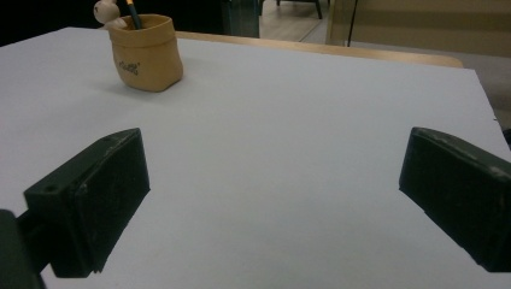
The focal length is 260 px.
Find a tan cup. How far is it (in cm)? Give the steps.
Pixel: (144, 47)
Opposite edges: (113, 59), (176, 47)
Size in pixels = sqrt((176 - 113)^2 + (59 - 47)^2) = 64 px
Actual size: about 7.9 cm
Distance from the camera = focal length * actual size / size in pixels = 260 * 7.9 / 64 = 32.1 cm
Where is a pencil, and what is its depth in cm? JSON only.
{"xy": [137, 23], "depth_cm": 33.0}
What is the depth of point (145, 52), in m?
0.302
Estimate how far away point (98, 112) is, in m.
0.303
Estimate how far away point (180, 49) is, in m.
0.457
